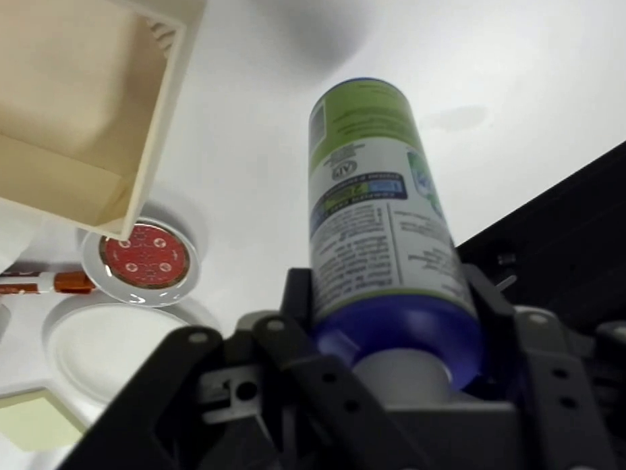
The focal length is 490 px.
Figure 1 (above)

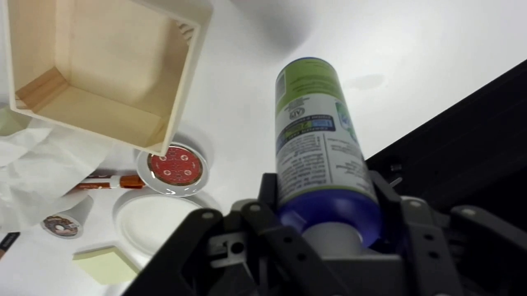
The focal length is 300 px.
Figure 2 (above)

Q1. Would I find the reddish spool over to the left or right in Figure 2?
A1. left

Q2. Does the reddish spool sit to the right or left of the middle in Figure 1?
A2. left

